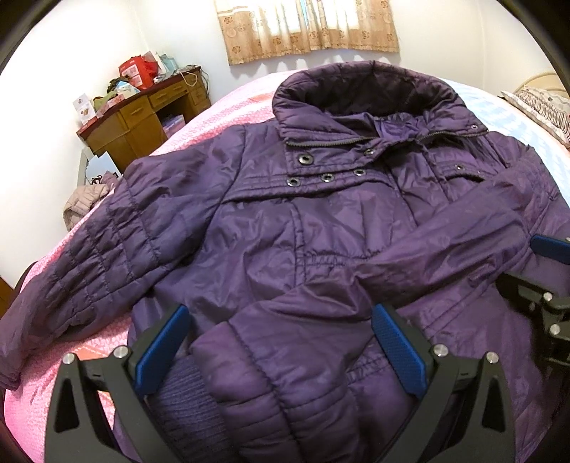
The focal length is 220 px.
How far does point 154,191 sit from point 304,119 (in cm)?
16.3

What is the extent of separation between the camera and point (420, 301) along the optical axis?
0.343 ft

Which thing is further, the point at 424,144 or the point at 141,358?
the point at 424,144

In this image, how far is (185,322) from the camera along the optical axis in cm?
10.7

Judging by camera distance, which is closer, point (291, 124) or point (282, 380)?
point (282, 380)

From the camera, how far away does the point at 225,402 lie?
0.072 metres

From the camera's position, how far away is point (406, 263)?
0.103 m

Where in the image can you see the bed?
(100, 353)

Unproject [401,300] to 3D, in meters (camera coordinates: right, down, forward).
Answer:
(0.069, 0.032, 0.108)

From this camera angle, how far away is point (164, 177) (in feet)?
0.554

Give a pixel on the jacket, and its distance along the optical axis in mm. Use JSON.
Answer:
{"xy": [321, 221], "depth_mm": 149}

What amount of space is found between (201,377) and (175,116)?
78.47 inches

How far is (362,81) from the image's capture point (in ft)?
0.748

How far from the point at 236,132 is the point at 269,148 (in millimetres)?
61

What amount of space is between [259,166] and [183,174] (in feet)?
0.230

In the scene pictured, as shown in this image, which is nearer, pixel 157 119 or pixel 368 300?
pixel 368 300

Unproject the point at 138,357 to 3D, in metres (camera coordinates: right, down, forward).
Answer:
(-0.053, 0.043, 0.064)

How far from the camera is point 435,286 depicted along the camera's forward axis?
3.97 inches

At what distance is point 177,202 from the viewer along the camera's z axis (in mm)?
163
